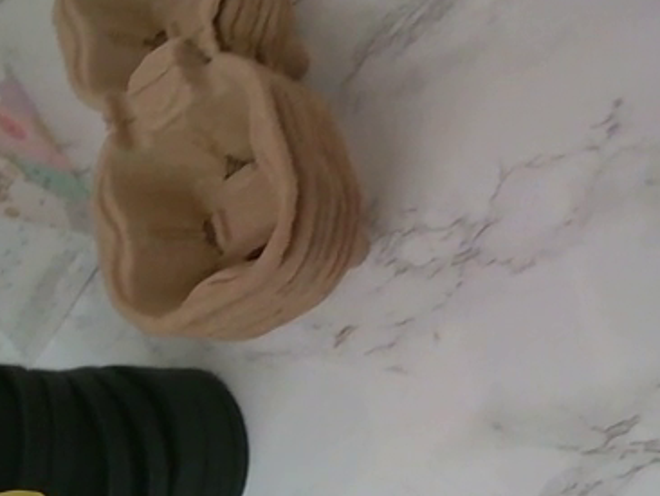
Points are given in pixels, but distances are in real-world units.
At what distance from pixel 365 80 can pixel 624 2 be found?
0.13 meters

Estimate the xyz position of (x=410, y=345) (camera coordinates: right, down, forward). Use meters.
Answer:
(0.036, 0.043, 0.312)

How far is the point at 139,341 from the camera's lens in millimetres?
416

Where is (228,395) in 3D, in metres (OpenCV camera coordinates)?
(-0.051, 0.075, 0.364)

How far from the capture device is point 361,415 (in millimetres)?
321

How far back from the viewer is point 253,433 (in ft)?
1.17

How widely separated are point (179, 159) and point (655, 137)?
20.1cm

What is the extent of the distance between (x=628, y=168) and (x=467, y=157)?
71 mm

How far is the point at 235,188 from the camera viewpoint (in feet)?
1.08

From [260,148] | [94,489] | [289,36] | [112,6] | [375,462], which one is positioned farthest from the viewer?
[112,6]

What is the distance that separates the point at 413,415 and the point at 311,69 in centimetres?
18.5

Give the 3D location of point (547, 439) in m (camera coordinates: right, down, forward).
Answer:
(0.085, 0.075, 0.269)

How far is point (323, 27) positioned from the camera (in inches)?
14.67

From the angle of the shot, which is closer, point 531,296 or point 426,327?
point 531,296

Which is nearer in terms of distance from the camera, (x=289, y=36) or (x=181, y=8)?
(x=289, y=36)

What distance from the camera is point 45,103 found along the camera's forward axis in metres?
0.52

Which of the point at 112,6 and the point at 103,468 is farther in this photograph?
the point at 112,6

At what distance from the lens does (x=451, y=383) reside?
0.30 m

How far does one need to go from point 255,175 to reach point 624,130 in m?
0.16

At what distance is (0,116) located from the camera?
1.560 ft

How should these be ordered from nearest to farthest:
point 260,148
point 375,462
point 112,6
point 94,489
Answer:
point 260,148, point 94,489, point 375,462, point 112,6

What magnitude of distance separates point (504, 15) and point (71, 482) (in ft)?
0.87

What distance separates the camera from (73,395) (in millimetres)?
303
